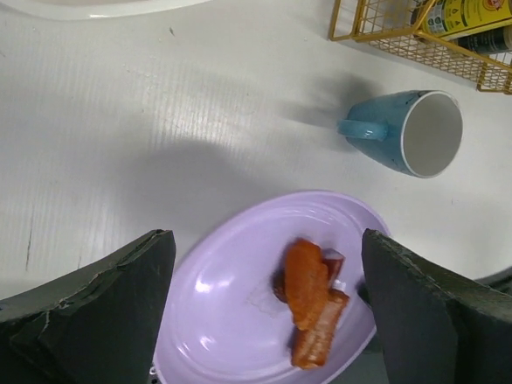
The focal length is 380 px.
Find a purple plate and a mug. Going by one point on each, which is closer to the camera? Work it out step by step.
Purple plate: at (223, 352), depth ≈ 28.0 cm
Mug: at (403, 126), depth ≈ 33.2 cm
Depths: 28.0 < 33.2
Closer: purple plate
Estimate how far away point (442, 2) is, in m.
0.352
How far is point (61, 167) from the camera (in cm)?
31.9
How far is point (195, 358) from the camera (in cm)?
26.1
